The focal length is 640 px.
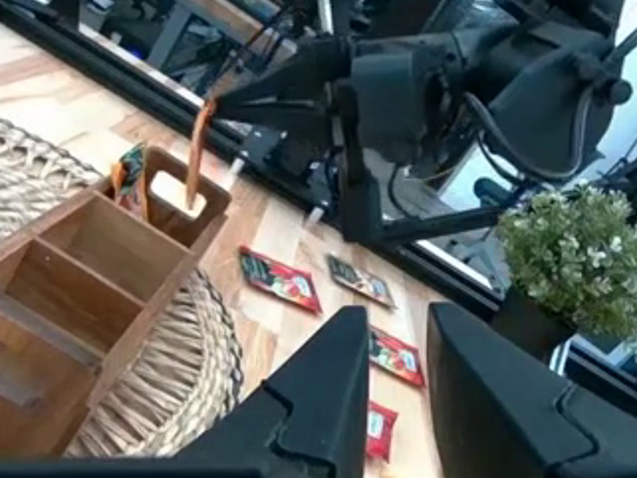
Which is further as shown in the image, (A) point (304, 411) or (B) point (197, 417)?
(B) point (197, 417)

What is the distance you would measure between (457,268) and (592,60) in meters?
0.56

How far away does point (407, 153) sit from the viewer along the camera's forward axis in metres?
0.35

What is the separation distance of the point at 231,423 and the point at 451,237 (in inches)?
33.30

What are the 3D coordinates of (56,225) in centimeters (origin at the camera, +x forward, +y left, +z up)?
(34.2, 13.7, 0.7)

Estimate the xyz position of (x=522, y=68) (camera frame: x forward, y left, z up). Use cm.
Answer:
(32.8, -10.6, 8.9)

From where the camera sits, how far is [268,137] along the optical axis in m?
0.81

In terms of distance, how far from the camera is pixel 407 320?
25.96 inches

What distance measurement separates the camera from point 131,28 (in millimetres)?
3206

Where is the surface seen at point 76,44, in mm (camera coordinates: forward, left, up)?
(748, 279, 225)

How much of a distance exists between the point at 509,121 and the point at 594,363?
2.079ft

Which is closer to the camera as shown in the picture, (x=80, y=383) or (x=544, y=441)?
(x=544, y=441)

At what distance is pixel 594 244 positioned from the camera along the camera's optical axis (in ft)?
2.08

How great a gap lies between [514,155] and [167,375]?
0.745 ft

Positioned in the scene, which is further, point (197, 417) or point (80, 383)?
point (197, 417)

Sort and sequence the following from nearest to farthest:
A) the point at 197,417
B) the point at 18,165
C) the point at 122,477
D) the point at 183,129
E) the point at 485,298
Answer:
1. the point at 122,477
2. the point at 197,417
3. the point at 18,165
4. the point at 183,129
5. the point at 485,298

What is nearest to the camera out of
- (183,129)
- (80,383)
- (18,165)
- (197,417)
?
(80,383)

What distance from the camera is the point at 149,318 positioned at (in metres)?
0.32

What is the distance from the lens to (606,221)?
2.113 ft

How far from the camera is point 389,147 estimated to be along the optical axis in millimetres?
350

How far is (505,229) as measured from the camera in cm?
68.9

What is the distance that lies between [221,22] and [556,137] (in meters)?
1.90

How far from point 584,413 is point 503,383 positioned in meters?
0.01
